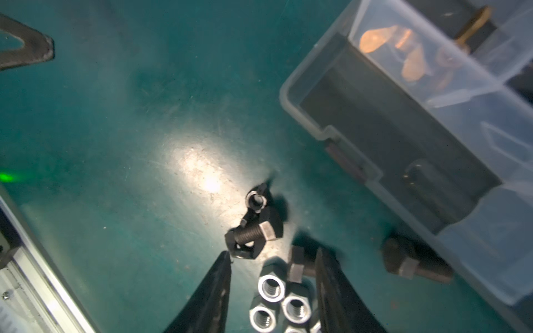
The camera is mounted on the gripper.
**From the camera's view, if the gripper moved a little leftward, would the space between it and the lone black screw near 404,265 get larger or smaller?**
Larger.

**To measure how far the lone black screw near 404,265 is from the gripper, holding the tape's zero end at the gripper, which way would the tape run as seen from the camera, left or right?**
Right.

